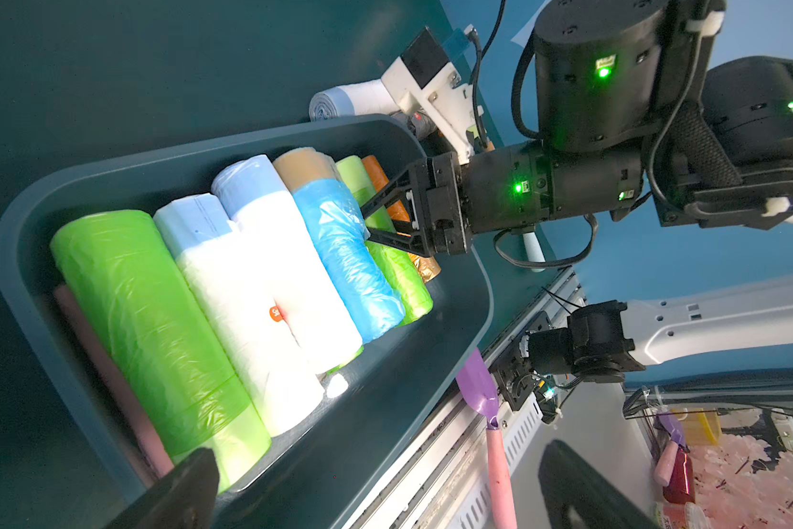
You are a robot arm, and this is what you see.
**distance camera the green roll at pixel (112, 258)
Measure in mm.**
157 mm

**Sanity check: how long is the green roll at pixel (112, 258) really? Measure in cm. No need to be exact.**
14 cm

